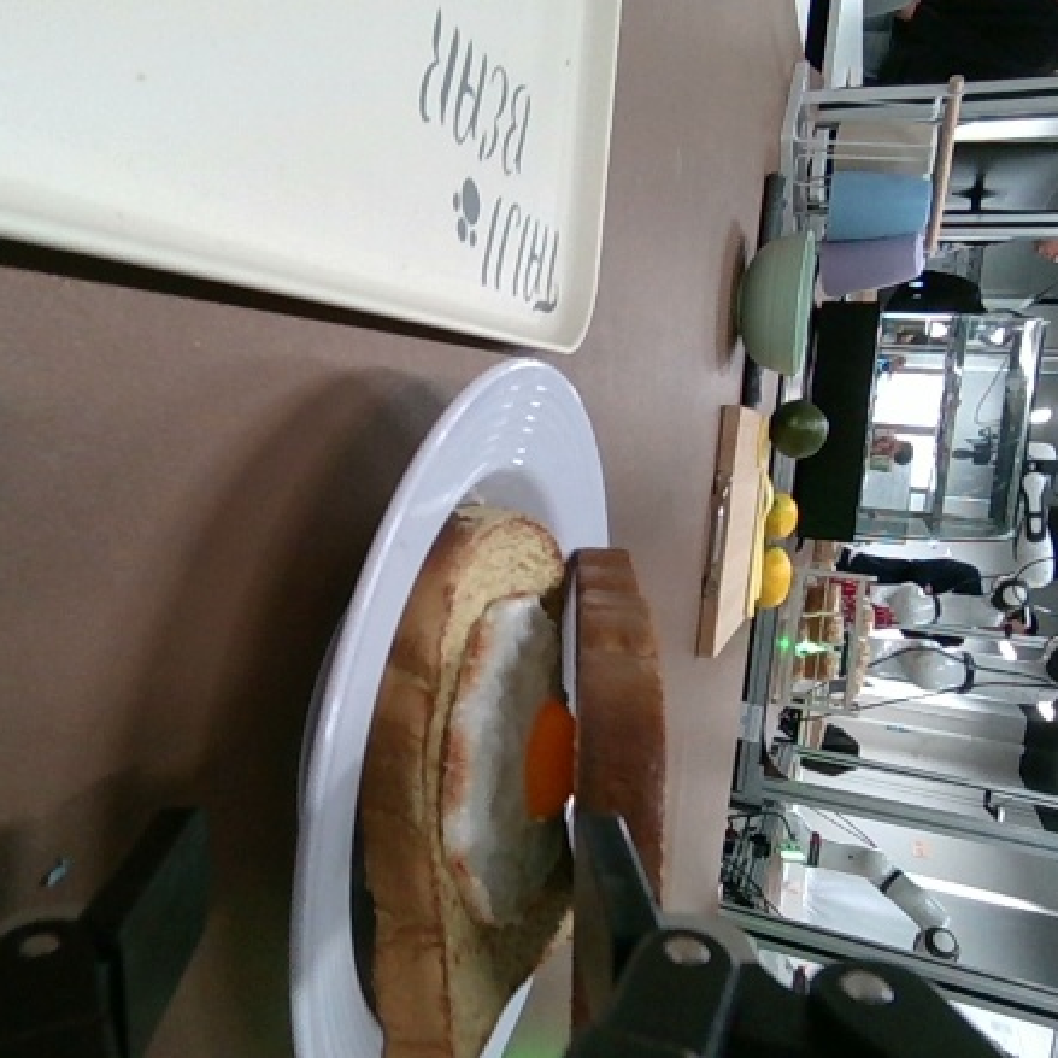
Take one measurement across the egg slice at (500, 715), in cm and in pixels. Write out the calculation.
Physical size: about 7.9 cm
Opposite edges: (498, 601), (505, 922)
Size in pixels = sqrt((505 - 498)^2 + (922 - 601)^2) = 321 px
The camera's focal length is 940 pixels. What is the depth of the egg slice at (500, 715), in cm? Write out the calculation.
Depth = focal length * physical size / size in pixels = 940 * 7.9 / 321 = 23.1 cm
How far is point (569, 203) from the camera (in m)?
0.366
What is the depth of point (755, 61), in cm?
79.5
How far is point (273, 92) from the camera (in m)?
0.187
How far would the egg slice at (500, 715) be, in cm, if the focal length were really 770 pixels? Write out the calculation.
Depth = focal length * physical size / size in pixels = 770 * 7.9 / 321 = 19.0 cm
